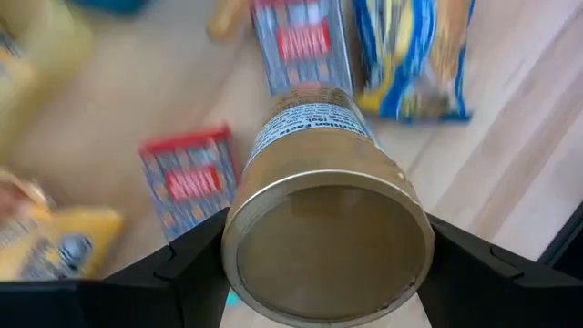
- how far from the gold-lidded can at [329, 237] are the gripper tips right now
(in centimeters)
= 3.2
